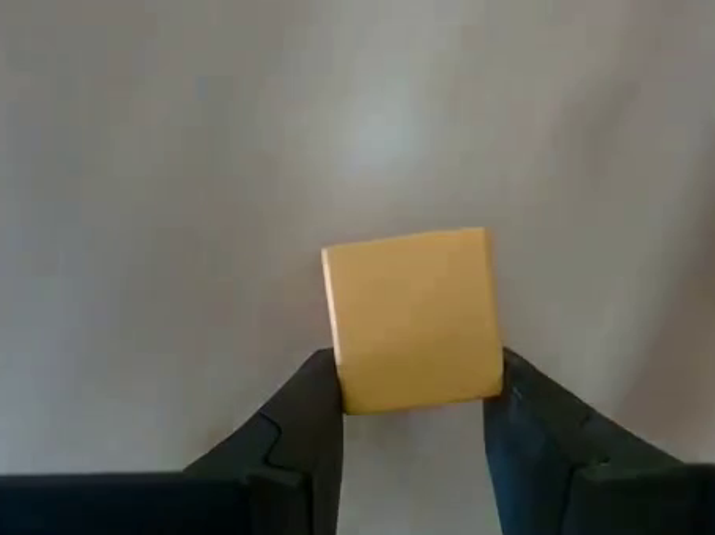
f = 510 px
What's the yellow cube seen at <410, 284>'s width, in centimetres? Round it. Roughly 3 centimetres.
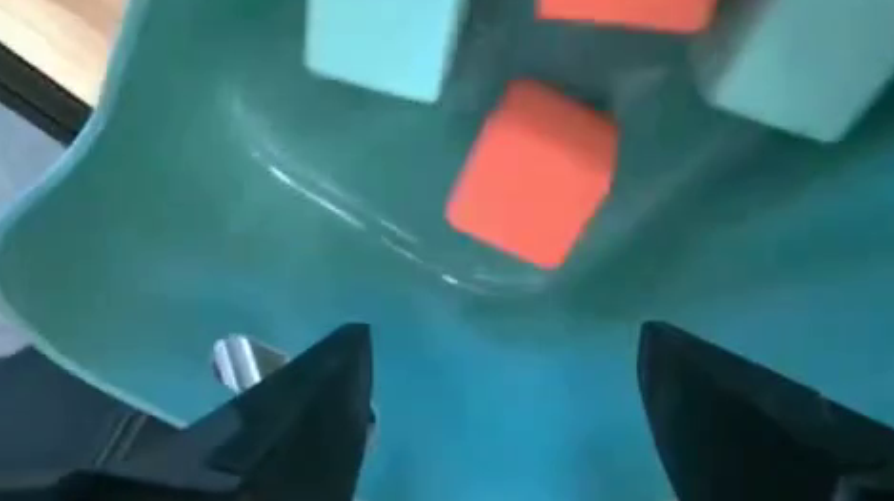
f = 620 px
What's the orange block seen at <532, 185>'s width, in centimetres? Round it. Roughly 3 centimetres.
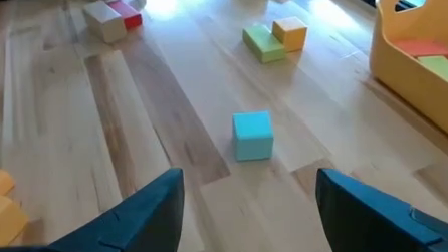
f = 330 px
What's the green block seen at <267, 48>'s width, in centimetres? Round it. Roughly 3 centimetres.
